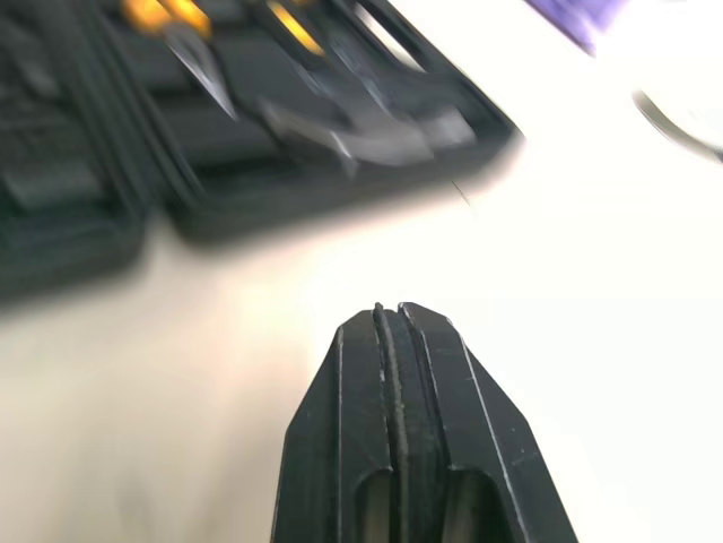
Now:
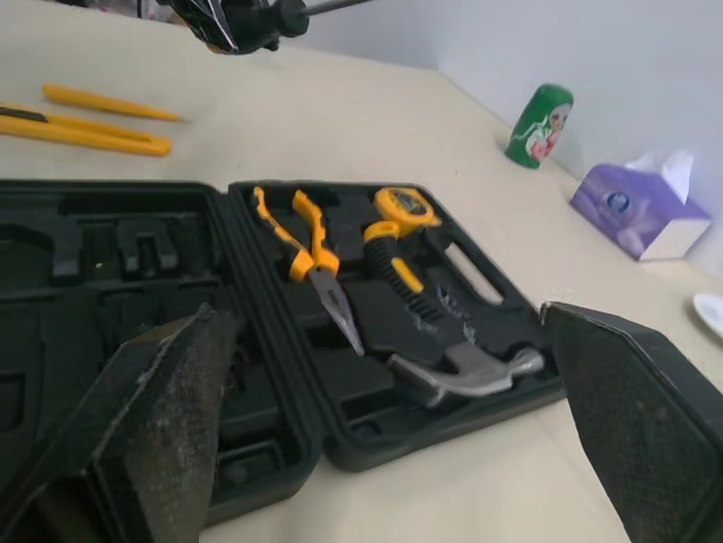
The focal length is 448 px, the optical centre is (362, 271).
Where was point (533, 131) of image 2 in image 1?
out of view
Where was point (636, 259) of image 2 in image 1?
[591, 51]
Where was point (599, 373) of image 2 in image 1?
on the gripper
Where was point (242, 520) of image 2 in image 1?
[59, 307]
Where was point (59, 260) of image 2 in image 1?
out of view
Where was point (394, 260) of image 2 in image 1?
[282, 15]
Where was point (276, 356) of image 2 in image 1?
[97, 110]
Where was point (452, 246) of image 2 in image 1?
[365, 11]
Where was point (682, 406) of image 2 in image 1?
on the gripper
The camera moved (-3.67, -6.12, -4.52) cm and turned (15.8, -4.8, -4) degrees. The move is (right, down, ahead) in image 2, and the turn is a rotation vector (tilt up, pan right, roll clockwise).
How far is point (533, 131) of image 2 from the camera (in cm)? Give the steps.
Same point in image 1: out of view, so can't triangulate
Depth by eye ≈ 60.2 cm
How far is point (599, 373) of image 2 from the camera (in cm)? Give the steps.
Same point in image 1: it moves with the camera, so can't triangulate
Depth by eye ≈ 7.8 cm
